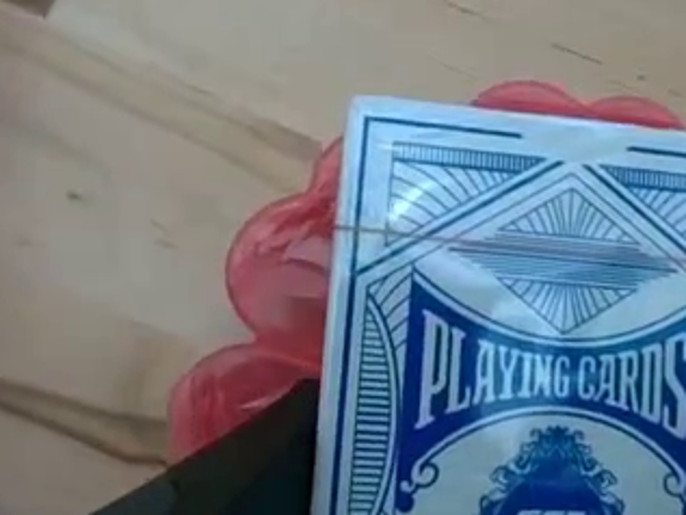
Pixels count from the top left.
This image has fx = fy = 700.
- point (100, 256) range from camera: 13.5cm.
- estimated 3D distance, point (100, 256) to point (76, 91): 3.1cm.
- distance between point (561, 416) and point (384, 85): 7.8cm.
- point (76, 91) range from camera: 13.9cm.
- range delta point (384, 85) minus point (239, 496): 6.6cm.
- sensor-to-point (371, 135) distance: 9.2cm.
- range to point (440, 24): 14.0cm.
